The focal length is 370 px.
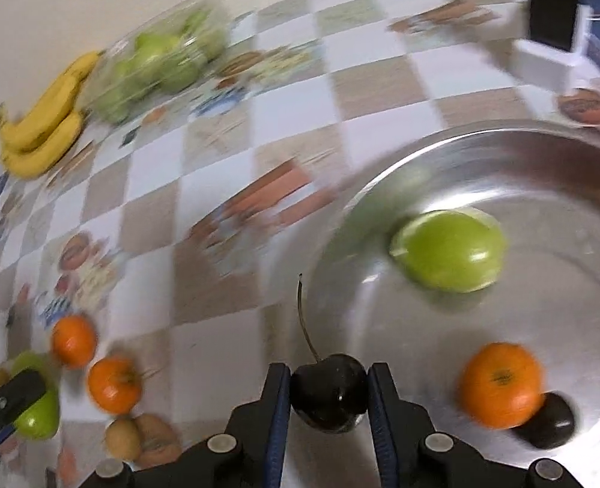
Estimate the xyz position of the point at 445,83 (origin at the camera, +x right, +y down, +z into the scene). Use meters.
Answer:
(0.103, -0.119, 0.235)

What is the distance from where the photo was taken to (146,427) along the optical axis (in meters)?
0.201

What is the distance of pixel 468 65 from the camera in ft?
0.774

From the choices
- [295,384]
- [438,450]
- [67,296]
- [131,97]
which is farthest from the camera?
[131,97]

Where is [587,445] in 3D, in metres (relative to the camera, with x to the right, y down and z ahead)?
(0.134, 0.091, 0.113)

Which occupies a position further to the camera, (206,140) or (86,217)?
(86,217)

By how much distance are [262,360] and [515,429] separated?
0.135m

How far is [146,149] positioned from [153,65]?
0.094 m

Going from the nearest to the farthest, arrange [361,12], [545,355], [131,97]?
[545,355], [361,12], [131,97]

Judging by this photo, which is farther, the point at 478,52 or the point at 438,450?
the point at 478,52

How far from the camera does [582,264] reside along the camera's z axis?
0.151 metres

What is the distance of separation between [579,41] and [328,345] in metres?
0.267

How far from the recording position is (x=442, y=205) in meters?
0.187

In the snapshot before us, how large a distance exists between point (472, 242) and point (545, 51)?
0.540 ft

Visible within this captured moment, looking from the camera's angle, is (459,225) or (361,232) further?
(361,232)

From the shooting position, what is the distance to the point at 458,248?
0.151m

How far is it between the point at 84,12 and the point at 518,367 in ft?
1.855

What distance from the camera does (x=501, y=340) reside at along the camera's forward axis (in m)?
0.153

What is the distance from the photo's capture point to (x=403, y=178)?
18.2cm

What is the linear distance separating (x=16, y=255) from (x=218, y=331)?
0.349m

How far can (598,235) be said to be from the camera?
0.497 ft

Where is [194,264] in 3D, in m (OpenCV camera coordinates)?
(-0.071, 0.013, 0.241)

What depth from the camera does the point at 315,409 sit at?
0.107 meters
